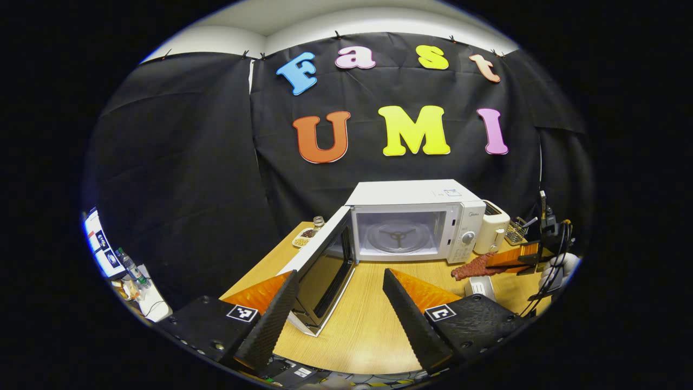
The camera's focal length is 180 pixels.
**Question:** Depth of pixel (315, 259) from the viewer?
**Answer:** I'd estimate 28.1 cm.

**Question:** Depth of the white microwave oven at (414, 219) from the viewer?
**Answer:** I'd estimate 66.1 cm.

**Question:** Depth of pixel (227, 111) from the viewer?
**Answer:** I'd estimate 65.7 cm.

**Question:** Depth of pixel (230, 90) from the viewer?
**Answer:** I'd estimate 62.9 cm.

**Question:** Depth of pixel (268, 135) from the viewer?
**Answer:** I'd estimate 83.9 cm.

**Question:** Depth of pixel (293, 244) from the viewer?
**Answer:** I'd estimate 67.0 cm.

